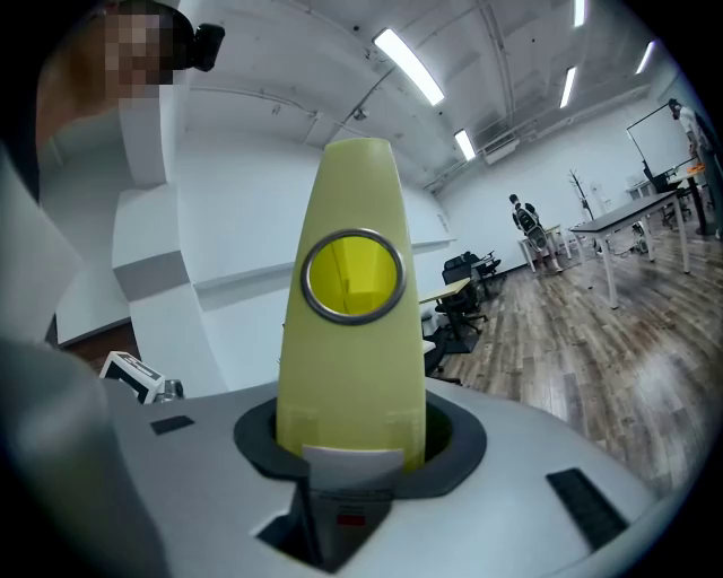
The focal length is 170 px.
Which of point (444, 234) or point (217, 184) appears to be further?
point (444, 234)

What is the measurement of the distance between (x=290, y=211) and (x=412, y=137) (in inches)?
108.18

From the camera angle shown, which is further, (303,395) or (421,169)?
(421,169)

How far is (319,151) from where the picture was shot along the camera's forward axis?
73.01 inches

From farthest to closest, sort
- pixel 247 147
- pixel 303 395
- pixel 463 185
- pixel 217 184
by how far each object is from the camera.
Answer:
pixel 463 185, pixel 247 147, pixel 217 184, pixel 303 395

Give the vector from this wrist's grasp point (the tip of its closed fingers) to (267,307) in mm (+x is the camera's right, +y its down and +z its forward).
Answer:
(-678, 85, 1035)

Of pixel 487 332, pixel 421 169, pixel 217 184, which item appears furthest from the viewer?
pixel 421 169

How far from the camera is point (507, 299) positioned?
2309 millimetres

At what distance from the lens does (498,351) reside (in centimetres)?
135.6

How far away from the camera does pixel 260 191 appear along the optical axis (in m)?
1.20

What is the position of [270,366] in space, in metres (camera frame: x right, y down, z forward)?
(-0.614, 0.525, 1.013)

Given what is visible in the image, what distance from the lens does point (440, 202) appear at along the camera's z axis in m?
4.26

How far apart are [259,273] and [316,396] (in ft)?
4.31

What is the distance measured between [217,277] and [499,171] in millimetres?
5555

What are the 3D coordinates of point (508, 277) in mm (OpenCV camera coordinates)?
(3565, -279, 3365)

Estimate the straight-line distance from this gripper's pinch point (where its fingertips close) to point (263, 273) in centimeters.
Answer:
131.9

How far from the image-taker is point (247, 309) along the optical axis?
3.443 feet

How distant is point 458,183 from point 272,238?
4820 millimetres

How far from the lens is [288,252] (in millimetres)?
1215

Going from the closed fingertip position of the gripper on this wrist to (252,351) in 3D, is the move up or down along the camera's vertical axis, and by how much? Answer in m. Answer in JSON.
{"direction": "down", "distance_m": 0.364}

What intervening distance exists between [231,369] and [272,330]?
1.261 ft

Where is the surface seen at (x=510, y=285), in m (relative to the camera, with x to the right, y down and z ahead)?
(3.063, -0.074, 2.863)

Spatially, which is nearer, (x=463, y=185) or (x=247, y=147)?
(x=247, y=147)

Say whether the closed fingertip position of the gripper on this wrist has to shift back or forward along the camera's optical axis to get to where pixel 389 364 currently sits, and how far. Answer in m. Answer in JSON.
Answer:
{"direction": "back", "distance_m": 0.042}

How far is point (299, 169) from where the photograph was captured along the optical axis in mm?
1554

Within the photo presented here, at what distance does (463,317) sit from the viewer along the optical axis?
2138 millimetres

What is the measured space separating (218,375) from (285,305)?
665mm
